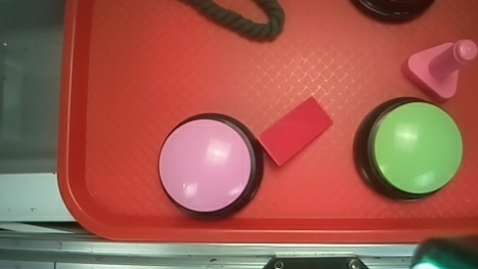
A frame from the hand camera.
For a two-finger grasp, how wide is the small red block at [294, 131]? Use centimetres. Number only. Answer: 3.0
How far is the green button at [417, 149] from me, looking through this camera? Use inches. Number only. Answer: 10.1
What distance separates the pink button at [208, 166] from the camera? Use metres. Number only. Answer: 0.246
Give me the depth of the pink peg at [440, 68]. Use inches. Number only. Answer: 10.3
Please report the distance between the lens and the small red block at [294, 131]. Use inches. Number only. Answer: 10.9
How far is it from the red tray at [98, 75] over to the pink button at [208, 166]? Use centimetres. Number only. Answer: 13.8
